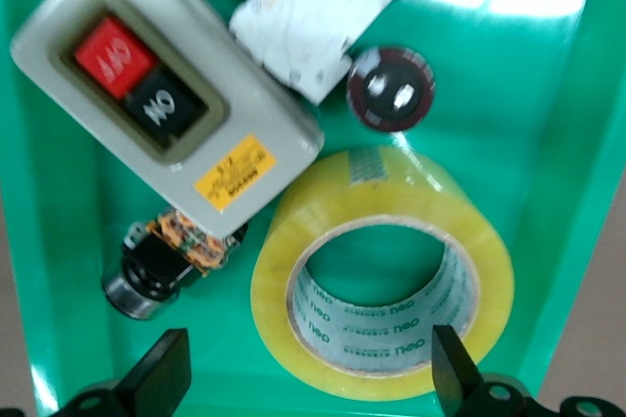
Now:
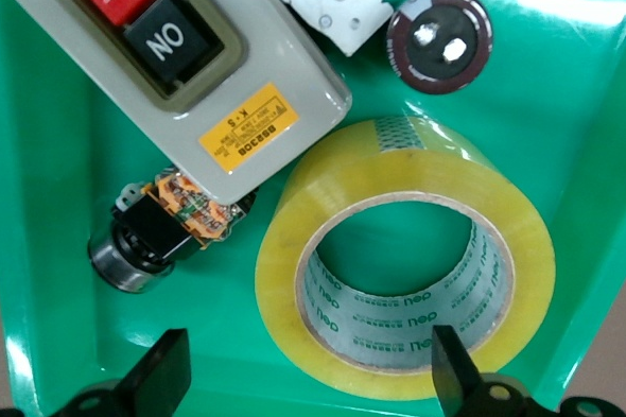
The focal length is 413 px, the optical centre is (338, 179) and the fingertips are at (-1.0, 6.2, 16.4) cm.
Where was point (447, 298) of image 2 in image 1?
[427, 305]
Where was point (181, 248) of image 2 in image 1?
[185, 277]
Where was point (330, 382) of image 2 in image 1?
[325, 388]
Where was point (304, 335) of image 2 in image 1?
[298, 347]
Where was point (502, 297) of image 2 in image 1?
[470, 302]
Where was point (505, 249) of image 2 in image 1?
[468, 260]
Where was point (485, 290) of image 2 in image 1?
[458, 296]
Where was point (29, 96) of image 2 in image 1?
[44, 153]
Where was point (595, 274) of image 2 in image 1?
[555, 274]
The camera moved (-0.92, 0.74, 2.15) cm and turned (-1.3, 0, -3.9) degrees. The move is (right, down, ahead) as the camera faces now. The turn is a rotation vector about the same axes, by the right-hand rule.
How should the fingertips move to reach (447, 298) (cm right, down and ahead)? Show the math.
Same point in image 1: (427, 305)
Lens distortion: small
Corrected for the turn = (427, 305) rotated by (1.3, 0, 3.9) degrees = (418, 301)
Disparity in x = 418 - 447 = -29 px
Pixels from centre = 418 - 338 = 80 px
Depth = (focal length × move right - pixels from centre × move ahead) / disparity = (413 × (-0.92) - 80 × 2.15) / (-29) = (-379.96 - 172) / (-29) = -551.96 / (-29) = 19.0 cm
Right of the camera = (x - centre x) × depth / focal length = (447 - 338) × 19.0 / 413 = 5.0 cm
Down from the camera = (y - centre y) × depth / focal length = (298 - 179) × 19.0 / 413 = 5.5 cm
Offset = (right, down, depth) - fingertips = (5.0, 5.5, 19.0) - (-1.0, 6.2, 16.4) = (6.0, -0.7, 2.6) cm
If I closed now, would that point be between the fingertips? no
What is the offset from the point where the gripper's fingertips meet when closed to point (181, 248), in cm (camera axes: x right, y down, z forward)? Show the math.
Same point in image 1: (185, 277)
Lens distortion: small
Corrected for the turn = (185, 277) rotated by (1.3, 0, 3.9) degrees = (180, 257)
Disparity in y = 257 - 248 = 9 px, too small to triangulate
Depth by eye ≈ 17.1 cm
Right of the camera = (x - centre x) × depth / focal length = (181 - 338) × 17.1 / 413 = -6.5 cm
Down from the camera = (y - centre y) × depth / focal length = (248 - 179) × 17.1 / 413 = 2.9 cm
Offset = (right, down, depth) - fingertips = (-6.5, 2.9, 17.1) - (-1.0, 6.2, 16.4) = (-5.5, -3.3, 0.7) cm
If I closed now, would that point be between the fingertips? no
